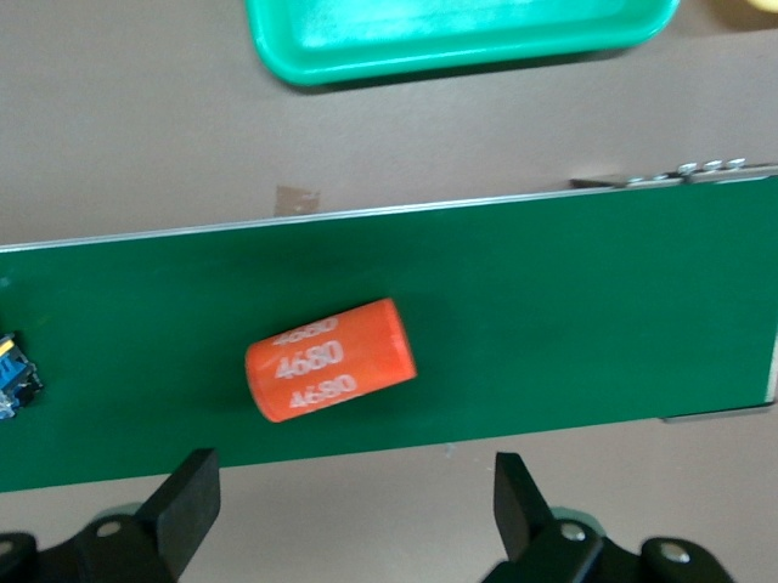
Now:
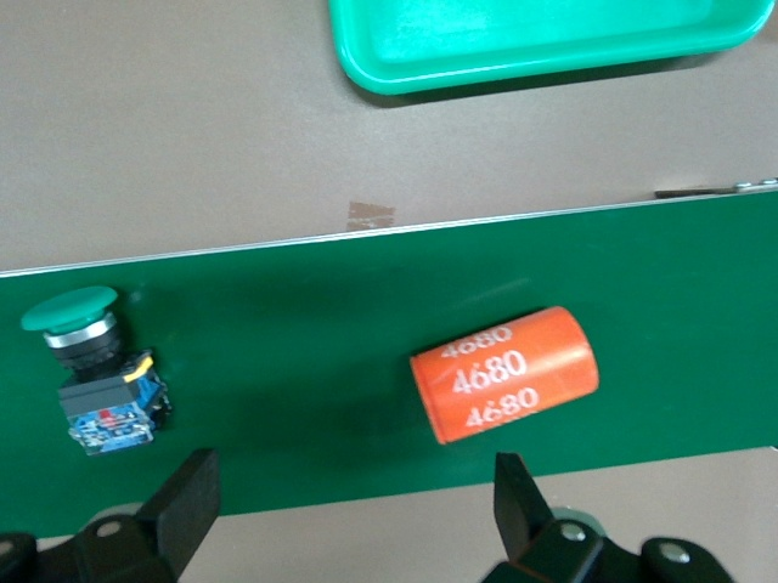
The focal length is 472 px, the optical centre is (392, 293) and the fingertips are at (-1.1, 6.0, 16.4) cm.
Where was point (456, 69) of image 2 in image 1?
[370, 60]
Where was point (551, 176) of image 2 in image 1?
[469, 164]
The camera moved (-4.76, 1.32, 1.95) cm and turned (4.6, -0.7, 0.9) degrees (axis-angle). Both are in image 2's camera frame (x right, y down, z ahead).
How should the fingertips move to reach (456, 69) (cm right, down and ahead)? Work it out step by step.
Match in image 1: (370, 60)
Lens distortion: small
With the camera's turn undone = (370, 60) rotated by (-4.6, 0.7, -0.9) degrees = (373, 106)
Shift in x = 373 - 456 = -83 px
Pixels from centre = 373 - 392 = -19 px
Depth = (focal length × move right - pixels from centre × move ahead) / shift = (472 × (-4.76) - (-19) × 1.95) / (-83) = (-2246.72 - (-37.05)) / (-83) = -2209.67 / (-83) = 26.6 cm
Right of the camera = (x - centre x) × depth / focal length = (456 - 392) × 26.6 / 472 = 3.6 cm
Down from the camera = (y - centre y) × depth / focal length = (69 - 293) × 26.6 / 472 = -12.6 cm
Offset = (right, down, depth) - fingertips = (3.6, -12.6, 26.6) - (-1.1, 6.0, 16.4) = (4.7, -18.6, 10.2) cm
Between the fingers? no
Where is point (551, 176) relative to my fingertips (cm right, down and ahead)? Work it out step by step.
Match in image 1: (469, 164)
Lens distortion: small
With the camera's turn undone = (469, 164) rotated by (-4.6, 0.7, -0.9) degrees = (472, 203)
Shift in x = 472 - 551 = -79 px
Pixels from centre = 472 - 392 = 80 px
Depth = (focal length × move right - pixels from centre × move ahead) / shift = (472 × (-4.76) - 80 × 1.95) / (-79) = (-2246.72 - 156) / (-79) = -2402.72 / (-79) = 30.4 cm
Right of the camera = (x - centre x) × depth / focal length = (551 - 392) × 30.4 / 472 = 10.2 cm
Down from the camera = (y - centre y) × depth / focal length = (176 - 293) × 30.4 / 472 = -7.5 cm
Offset = (right, down, depth) - fingertips = (10.2, -7.5, 30.4) - (-1.1, 6.0, 16.4) = (11.3, -13.5, 14.0) cm
Between the fingers? no
